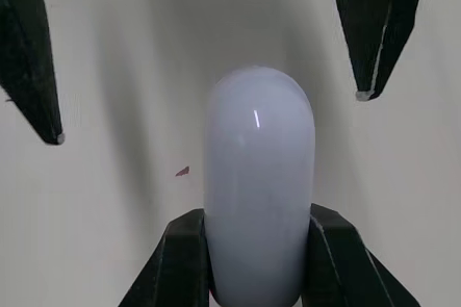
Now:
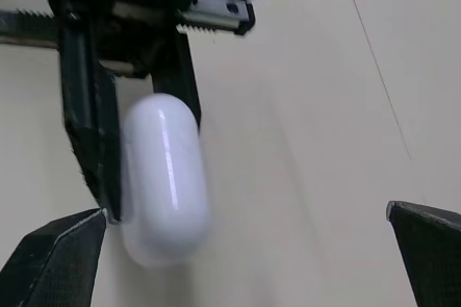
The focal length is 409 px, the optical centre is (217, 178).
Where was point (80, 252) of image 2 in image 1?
on the gripper
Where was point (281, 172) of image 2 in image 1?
[343, 56]
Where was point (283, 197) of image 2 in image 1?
[345, 92]
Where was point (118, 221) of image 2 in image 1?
moved
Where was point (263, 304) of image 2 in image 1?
hidden
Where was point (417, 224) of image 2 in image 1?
on the gripper
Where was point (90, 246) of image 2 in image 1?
on the gripper
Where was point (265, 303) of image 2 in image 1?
hidden
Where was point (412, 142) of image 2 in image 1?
out of view
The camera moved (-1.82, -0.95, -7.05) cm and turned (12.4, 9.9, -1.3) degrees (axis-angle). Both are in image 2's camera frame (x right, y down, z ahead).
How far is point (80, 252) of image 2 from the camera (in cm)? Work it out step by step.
Same point in image 1: it moves with the camera, so can't triangulate
Estimated depth ~ 8.3 cm
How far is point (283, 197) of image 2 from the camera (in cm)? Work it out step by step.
Same point in image 1: (345, 92)
Lens distortion: small
Without the rotation = (345, 92) rotated by (-12.4, -9.9, 1.3) degrees = (269, 185)
Parallax in x = 269 - 283 = -14 px
Pixels from centre = 269 - 217 = 52 px
Depth = (focal length * move right - pixels from centre * move ahead) / parallax = (409 * (-1.82) - 52 * (-7.05)) / (-14) = (-744.38 - (-366.6)) / (-14) = -377.78 / (-14) = 27.0 cm
